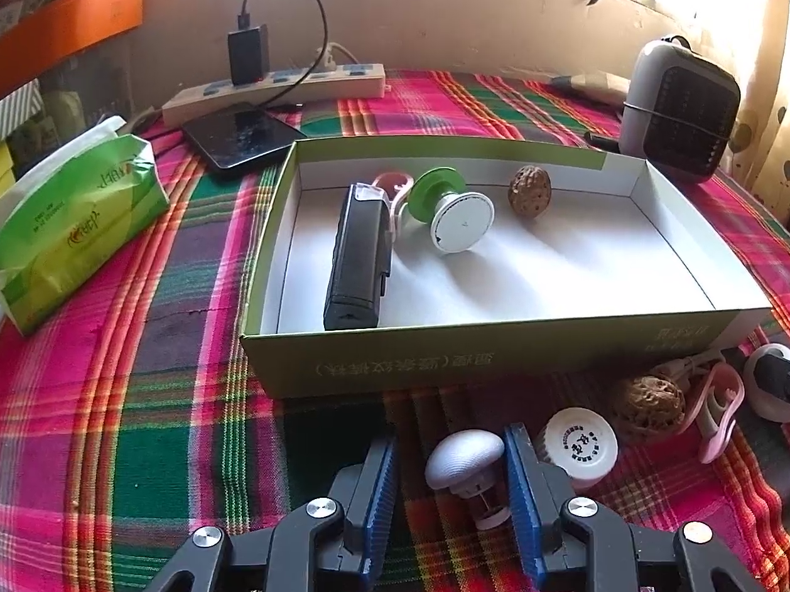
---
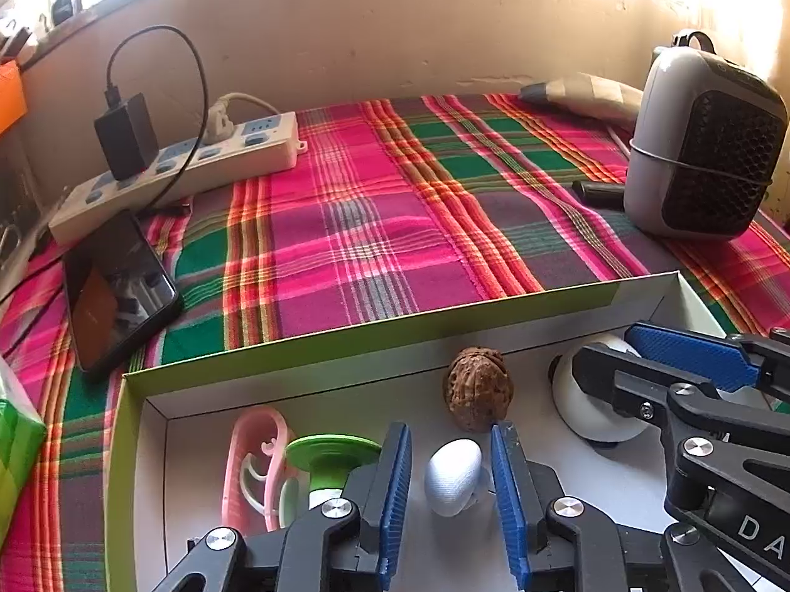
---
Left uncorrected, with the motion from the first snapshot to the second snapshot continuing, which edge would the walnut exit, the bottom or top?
bottom

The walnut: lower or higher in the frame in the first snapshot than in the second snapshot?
higher

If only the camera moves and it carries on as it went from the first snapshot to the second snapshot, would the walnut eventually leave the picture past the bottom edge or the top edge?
the bottom edge

